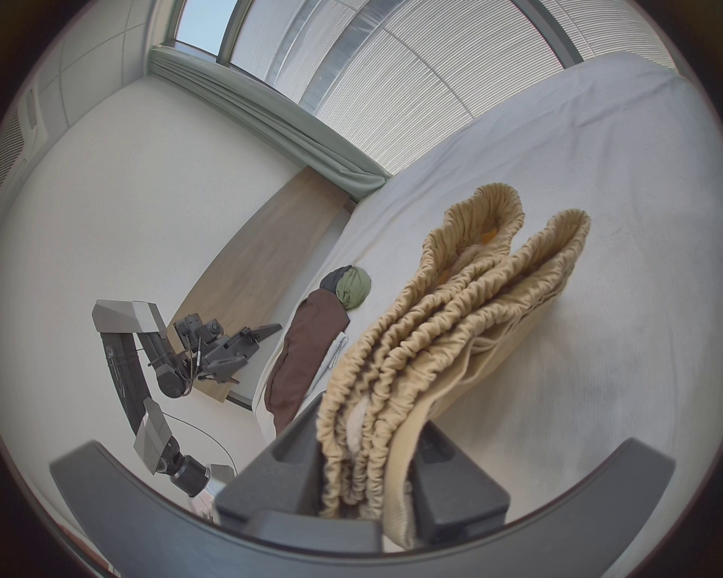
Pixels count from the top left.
Of the point at column 286, row 165 and the point at column 465, row 160, the one in front from the camera's view is the point at column 465, row 160.
Of the point at column 493, row 149 and the point at column 336, row 236, the lower depth value goes to the point at column 493, row 149.
The camera's distance to the point at column 301, row 186 comes out to 118.2 cm.
In this image, the depth of the point at column 352, row 317 is roughly 48.4 cm.
